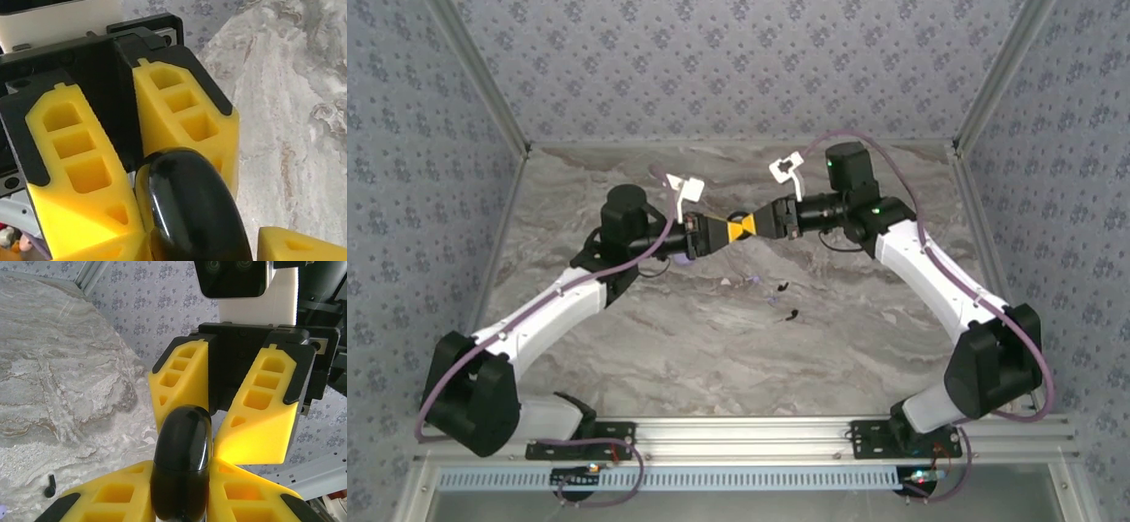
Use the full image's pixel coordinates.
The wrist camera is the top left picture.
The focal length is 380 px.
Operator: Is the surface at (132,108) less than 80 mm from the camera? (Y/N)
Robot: N
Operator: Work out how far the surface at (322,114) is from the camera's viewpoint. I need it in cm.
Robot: I'd estimate 43.1 cm.
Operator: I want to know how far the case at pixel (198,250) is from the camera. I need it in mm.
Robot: I'd estimate 82 mm.
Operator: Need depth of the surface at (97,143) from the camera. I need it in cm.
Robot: It's roughly 11.5 cm from the lens.
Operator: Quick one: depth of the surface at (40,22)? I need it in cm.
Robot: Depth: 14.4 cm.
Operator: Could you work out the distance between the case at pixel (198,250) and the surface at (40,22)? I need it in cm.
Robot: Just about 10.7 cm.
